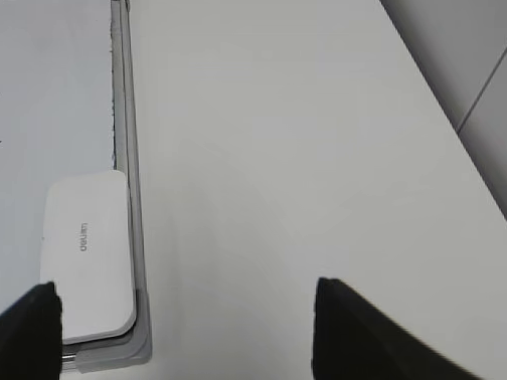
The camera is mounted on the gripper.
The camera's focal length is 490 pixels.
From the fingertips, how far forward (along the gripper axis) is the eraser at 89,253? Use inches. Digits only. 7.6
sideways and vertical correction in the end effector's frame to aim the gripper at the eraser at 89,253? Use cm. left: 6.2; down: 9.1
